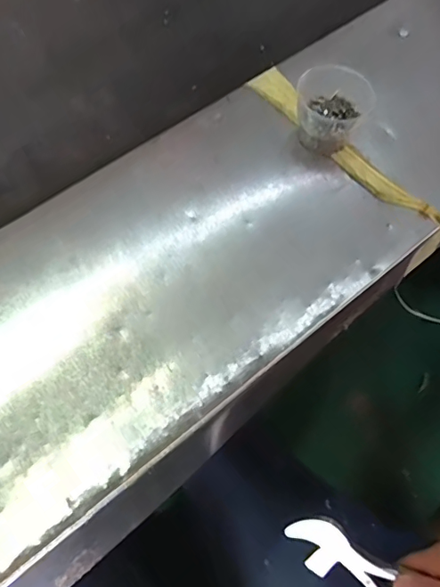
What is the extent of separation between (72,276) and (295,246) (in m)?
0.177

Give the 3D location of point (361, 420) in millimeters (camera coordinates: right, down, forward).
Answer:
(271, 244, 975)

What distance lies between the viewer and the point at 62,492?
13.21 inches

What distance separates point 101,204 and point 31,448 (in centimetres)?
19.4

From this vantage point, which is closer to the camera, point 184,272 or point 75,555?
point 75,555

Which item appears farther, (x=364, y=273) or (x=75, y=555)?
(x=364, y=273)

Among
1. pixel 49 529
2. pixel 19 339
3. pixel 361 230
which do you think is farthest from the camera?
pixel 361 230

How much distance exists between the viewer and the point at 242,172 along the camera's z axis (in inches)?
17.15

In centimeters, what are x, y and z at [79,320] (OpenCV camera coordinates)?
(-10.5, 2.0, 37.9)

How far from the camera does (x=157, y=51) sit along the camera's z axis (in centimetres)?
55.3

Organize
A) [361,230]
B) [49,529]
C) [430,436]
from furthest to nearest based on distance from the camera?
[430,436], [361,230], [49,529]

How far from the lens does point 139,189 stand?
1.378ft

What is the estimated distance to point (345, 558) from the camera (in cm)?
43.2

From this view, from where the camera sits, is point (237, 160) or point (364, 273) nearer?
point (364, 273)

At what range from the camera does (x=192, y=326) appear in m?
0.381

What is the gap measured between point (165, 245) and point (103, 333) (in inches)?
3.35

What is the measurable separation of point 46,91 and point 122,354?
0.325 m

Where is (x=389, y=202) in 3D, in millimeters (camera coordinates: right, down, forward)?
(143, -77, 425)

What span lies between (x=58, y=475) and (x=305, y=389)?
0.711 m

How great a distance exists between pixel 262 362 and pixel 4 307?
198 millimetres

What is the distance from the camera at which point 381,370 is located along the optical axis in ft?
3.306

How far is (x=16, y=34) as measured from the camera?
1.796 feet

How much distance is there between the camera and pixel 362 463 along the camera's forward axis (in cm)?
94.7
